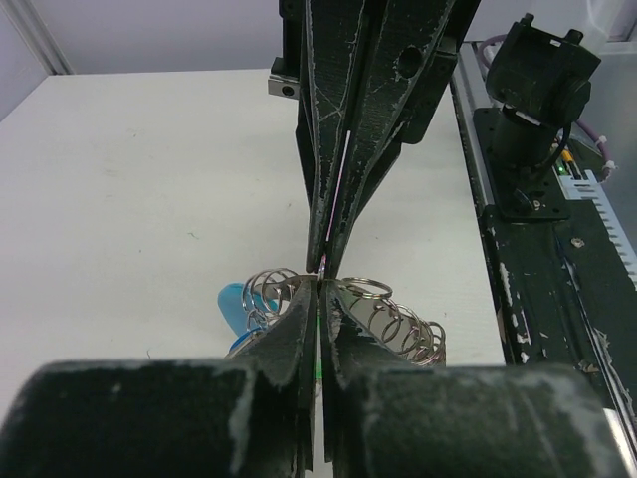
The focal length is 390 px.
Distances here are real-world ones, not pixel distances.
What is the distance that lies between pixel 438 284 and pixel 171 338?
25.1cm

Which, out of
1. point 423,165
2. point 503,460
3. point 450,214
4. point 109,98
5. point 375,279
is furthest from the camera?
point 109,98

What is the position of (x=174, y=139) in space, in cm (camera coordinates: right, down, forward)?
(-21.1, -13.8, 54.4)

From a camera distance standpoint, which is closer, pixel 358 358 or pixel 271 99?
pixel 358 358

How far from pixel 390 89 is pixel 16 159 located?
619 millimetres

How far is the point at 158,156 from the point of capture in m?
0.52

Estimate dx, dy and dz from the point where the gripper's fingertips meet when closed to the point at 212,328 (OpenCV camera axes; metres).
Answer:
(-0.100, 0.063, 0.205)

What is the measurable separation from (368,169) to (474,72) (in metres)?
0.56

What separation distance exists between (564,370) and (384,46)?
0.11 metres

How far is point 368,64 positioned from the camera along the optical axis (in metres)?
0.12

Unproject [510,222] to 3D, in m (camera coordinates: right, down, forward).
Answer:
(0.193, -0.016, 0.402)

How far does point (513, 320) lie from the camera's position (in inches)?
13.24

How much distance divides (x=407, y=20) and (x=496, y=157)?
1.229ft

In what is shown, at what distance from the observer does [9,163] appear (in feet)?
1.76

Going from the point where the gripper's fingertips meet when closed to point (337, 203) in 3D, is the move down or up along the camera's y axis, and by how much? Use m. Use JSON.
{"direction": "up", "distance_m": 0.032}

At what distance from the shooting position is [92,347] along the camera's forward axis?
35.1 cm

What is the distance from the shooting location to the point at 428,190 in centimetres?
44.4

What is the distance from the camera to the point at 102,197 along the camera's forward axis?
1.567 ft

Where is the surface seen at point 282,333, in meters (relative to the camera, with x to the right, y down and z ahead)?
(-0.010, 0.023, 0.094)

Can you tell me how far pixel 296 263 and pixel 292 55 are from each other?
0.24 m

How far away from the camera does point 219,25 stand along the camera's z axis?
0.65 metres

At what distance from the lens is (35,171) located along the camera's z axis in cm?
52.1

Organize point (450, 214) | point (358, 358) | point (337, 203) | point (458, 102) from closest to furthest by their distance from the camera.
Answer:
point (358, 358), point (337, 203), point (450, 214), point (458, 102)

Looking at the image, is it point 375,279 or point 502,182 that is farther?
point 502,182

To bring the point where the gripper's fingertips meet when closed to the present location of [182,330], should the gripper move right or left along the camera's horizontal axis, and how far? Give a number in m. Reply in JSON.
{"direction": "left", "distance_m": 0.128}

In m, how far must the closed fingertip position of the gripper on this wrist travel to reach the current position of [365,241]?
0.26

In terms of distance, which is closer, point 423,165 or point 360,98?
point 360,98
